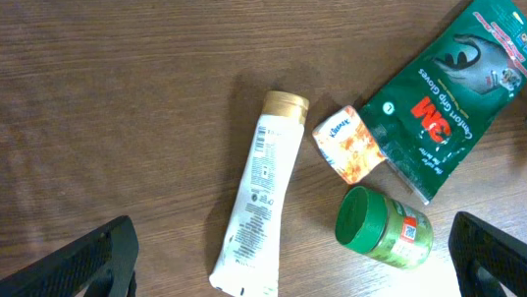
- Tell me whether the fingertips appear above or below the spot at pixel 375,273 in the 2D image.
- The fingertips appear above the spot at pixel 375,273 in the 2D image.
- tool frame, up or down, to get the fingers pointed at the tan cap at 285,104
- Move down.
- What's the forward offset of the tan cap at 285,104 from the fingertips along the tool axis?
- Approx. 226 mm.
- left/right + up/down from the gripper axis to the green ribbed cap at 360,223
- Move 65 mm right and 158 mm down.
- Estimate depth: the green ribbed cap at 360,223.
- Its depth is about 315 mm.
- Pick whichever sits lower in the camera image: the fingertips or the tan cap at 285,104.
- In the camera image, the fingertips appear lower than the tan cap at 285,104.
